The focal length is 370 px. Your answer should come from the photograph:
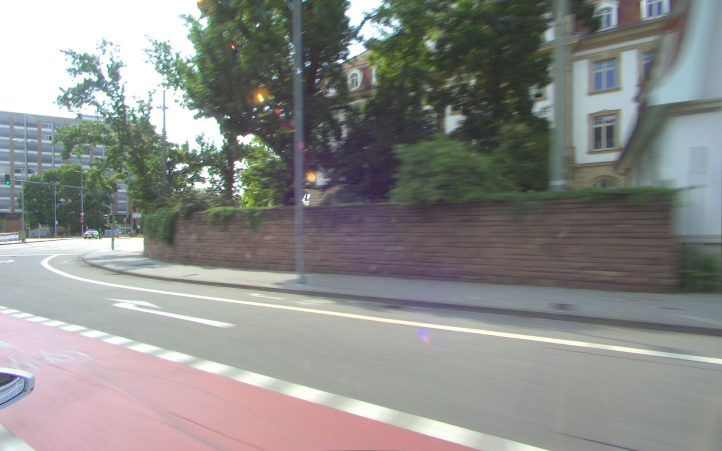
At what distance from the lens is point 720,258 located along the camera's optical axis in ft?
27.9

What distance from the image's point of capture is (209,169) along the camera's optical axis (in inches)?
1264

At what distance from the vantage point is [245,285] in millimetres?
11147

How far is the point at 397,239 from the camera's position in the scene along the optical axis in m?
11.8

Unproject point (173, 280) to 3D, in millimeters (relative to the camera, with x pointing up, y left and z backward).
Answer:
(-1636, 6681, -13094)

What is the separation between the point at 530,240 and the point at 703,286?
372 cm

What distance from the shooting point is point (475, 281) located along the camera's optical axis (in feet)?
35.0

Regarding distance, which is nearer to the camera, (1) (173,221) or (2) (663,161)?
(2) (663,161)

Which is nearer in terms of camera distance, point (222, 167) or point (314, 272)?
point (314, 272)

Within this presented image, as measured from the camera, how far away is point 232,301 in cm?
871

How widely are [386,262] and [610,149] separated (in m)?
24.6

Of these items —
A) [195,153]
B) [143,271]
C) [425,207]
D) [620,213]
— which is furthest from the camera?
[195,153]

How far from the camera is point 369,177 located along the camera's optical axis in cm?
1406

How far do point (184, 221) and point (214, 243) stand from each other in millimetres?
2820

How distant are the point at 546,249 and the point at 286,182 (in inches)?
452

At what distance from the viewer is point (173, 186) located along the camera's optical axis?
29119mm

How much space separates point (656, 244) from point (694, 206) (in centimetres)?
148

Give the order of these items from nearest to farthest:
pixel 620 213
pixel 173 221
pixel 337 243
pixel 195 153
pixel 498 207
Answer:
pixel 620 213
pixel 498 207
pixel 337 243
pixel 173 221
pixel 195 153

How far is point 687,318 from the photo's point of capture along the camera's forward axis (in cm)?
651

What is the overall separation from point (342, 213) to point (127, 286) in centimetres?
710

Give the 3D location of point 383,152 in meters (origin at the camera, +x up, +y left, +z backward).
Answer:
(2.89, -0.83, -13.85)

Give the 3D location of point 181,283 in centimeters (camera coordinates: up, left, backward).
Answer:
(-163, 598, -1228)

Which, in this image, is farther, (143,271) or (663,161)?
(143,271)
